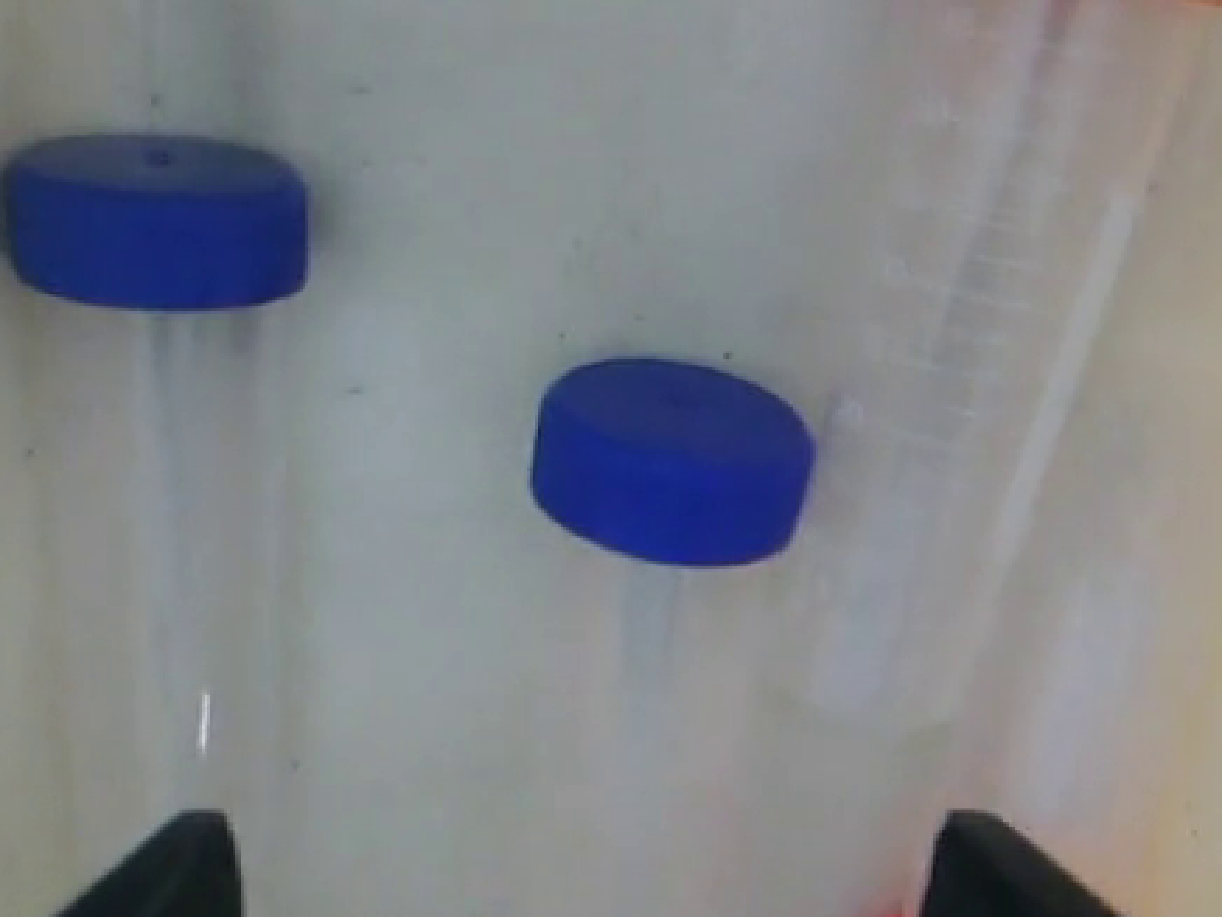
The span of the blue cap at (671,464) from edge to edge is 1.3 in.
